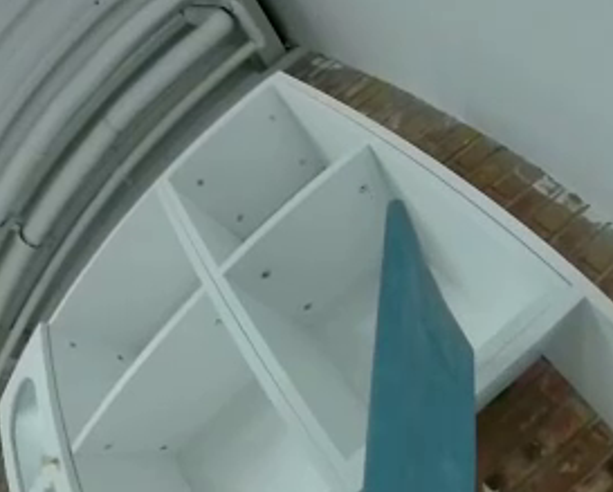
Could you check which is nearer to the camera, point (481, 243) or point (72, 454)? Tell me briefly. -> Point (481, 243), by the look of it.
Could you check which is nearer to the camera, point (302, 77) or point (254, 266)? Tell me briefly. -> Point (254, 266), by the look of it.
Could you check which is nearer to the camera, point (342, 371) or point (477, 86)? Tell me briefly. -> Point (342, 371), by the look of it.
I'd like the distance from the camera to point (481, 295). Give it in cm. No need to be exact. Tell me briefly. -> That's 45cm.
